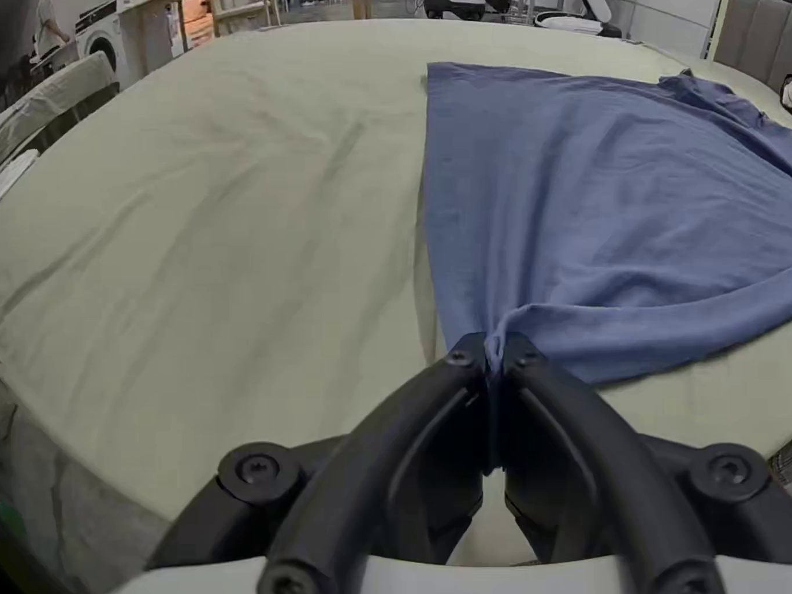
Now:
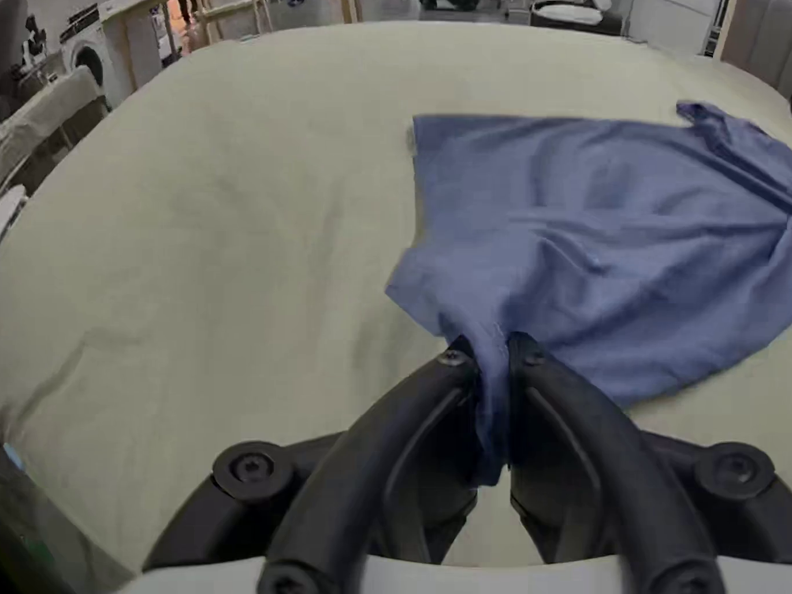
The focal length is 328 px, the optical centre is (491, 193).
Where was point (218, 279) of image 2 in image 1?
[242, 170]
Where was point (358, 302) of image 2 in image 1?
[373, 178]
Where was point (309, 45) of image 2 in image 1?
[327, 32]
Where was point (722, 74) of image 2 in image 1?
[715, 69]
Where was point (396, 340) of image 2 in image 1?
[405, 201]
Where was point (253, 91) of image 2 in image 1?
[277, 60]
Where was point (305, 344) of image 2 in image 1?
[320, 205]
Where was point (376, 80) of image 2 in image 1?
[391, 53]
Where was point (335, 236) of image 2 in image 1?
[355, 140]
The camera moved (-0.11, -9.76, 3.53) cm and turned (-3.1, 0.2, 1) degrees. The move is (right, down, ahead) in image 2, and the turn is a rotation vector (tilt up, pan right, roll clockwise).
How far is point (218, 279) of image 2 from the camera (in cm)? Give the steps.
Same point in image 1: (242, 170)
Lens distortion: too large to triangulate
Depth by eye ≈ 19.5 cm
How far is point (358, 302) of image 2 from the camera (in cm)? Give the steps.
Same point in image 1: (373, 178)
Lens distortion: too large to triangulate
Depth by eye ≈ 20.4 cm
